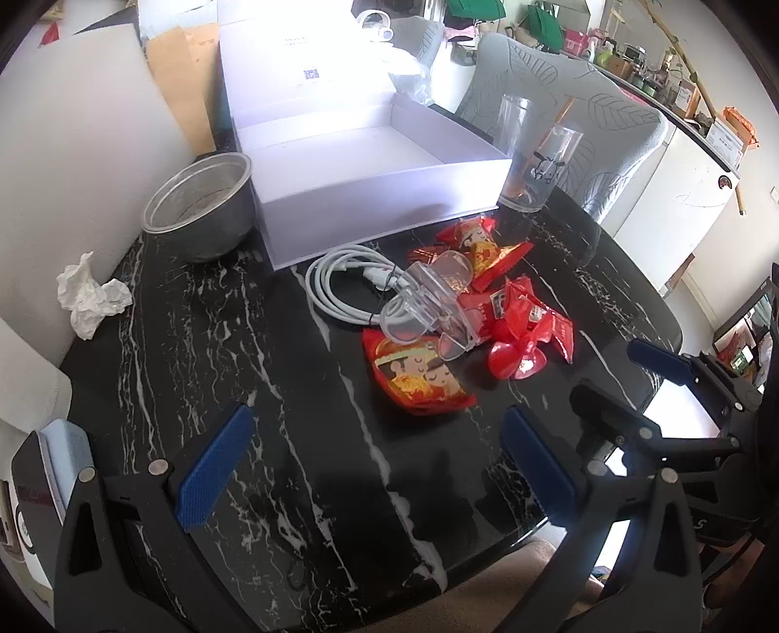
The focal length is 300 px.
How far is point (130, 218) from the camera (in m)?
0.211
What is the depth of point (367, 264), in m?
0.204
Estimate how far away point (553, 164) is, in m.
0.218
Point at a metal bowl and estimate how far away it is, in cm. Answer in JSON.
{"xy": [201, 223], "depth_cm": 16.1}
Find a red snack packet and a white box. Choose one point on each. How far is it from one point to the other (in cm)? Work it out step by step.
Red snack packet: pixel (412, 374), depth ≈ 14.4 cm
White box: pixel (353, 161), depth ≈ 30.1 cm
Offset across the image ≈ 20.4 cm
Depth offset = 30.1 - 14.4 = 15.7 cm
Total distance = √(offset across the image² + depth offset²) = √(20.4² + 15.7²) = 25.7 cm
